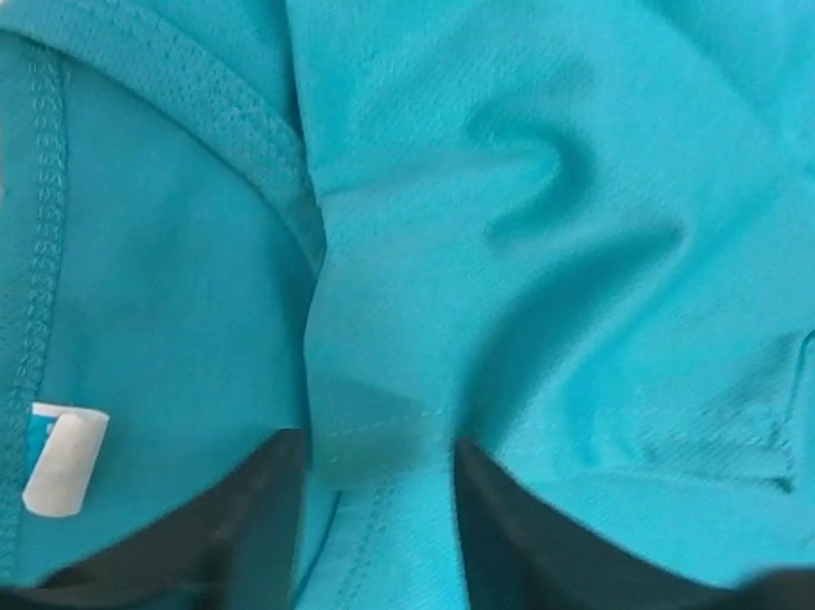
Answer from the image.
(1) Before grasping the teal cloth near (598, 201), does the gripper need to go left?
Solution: no
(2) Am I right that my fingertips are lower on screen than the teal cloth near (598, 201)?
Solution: yes
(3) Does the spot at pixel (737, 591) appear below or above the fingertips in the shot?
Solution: below
